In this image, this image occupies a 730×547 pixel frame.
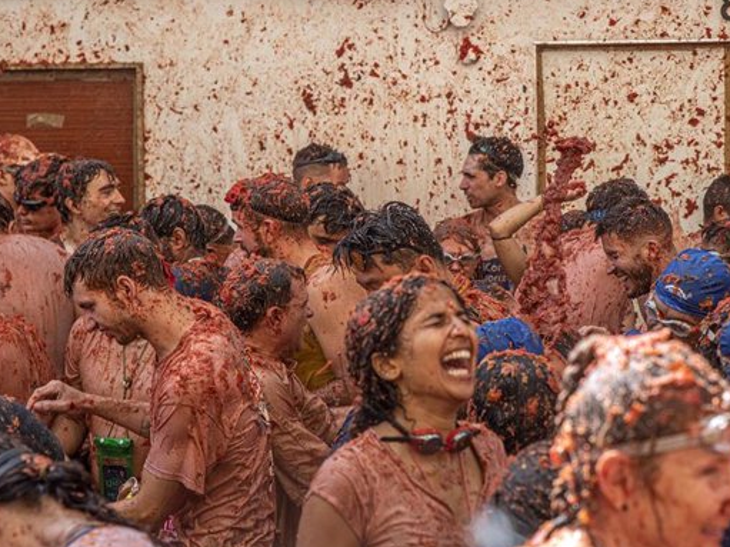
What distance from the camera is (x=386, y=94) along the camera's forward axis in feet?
33.6

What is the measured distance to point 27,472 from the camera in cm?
346

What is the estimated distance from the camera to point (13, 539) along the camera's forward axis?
136 inches

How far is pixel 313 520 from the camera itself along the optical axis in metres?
4.07

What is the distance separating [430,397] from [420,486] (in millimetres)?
247

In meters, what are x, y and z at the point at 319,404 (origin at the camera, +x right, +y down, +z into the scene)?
(-0.18, 0.52, 6.16)

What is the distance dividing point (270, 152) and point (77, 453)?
13.5 ft

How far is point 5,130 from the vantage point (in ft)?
34.4

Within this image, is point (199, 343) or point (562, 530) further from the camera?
point (199, 343)

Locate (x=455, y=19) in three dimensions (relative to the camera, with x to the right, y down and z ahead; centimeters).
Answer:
(59, -166, 1009)

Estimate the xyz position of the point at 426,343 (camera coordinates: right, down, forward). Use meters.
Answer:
(0.17, 0.19, 4.26)

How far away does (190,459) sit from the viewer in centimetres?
514

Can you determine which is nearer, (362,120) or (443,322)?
(443,322)

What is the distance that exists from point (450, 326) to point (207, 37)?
21.0 ft

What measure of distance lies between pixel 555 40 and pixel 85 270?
17.7 feet

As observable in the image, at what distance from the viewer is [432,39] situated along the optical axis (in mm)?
10175

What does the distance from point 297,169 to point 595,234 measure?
2.47 metres

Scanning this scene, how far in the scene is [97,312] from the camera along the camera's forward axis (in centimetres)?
542

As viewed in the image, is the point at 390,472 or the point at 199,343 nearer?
the point at 390,472

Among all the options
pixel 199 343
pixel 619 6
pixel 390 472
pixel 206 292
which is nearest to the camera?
pixel 390 472

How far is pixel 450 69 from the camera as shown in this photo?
33.4ft

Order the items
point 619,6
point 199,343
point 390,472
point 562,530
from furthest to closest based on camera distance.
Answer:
point 619,6 → point 199,343 → point 390,472 → point 562,530

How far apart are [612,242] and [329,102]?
11.7 feet
